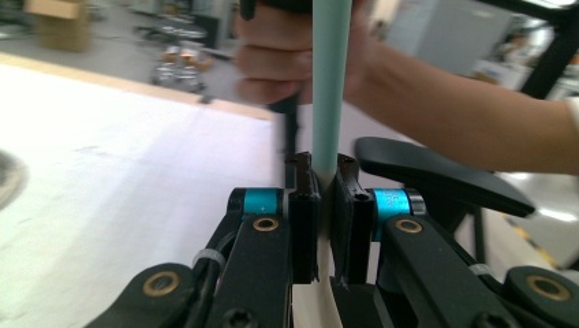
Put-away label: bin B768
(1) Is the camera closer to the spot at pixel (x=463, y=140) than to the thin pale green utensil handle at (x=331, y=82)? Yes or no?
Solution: No.
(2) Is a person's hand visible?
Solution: Yes, a person's hand is visible behind the gripper.
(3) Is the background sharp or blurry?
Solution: Blurry
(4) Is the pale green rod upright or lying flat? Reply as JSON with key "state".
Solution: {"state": "upright"}
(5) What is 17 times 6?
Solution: 17 times 6 is 102.
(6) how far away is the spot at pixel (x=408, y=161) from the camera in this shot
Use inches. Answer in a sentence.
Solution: I'd estimate 15.1 inches.
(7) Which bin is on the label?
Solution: Bin B768
